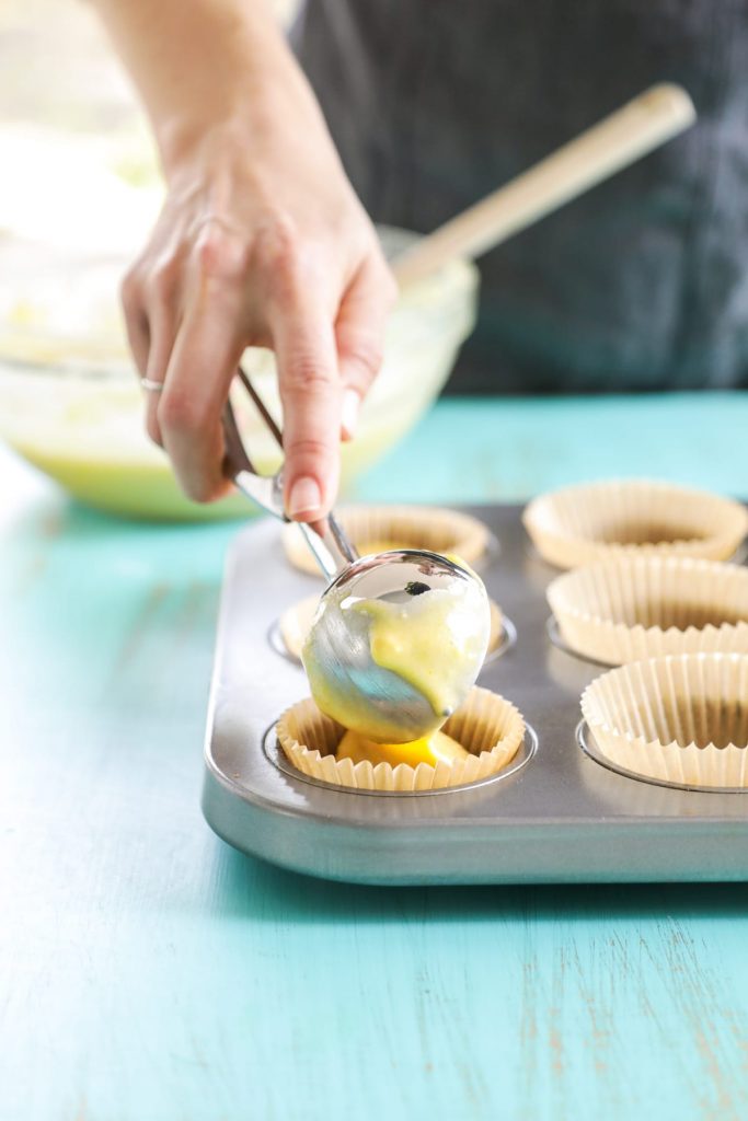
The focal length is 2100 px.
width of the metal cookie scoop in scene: 4.8 centimeters
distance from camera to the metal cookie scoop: 59.2 centimeters
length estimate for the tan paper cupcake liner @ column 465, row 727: 6.8 centimeters
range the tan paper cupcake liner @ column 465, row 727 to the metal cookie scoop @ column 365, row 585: 7.1 centimeters
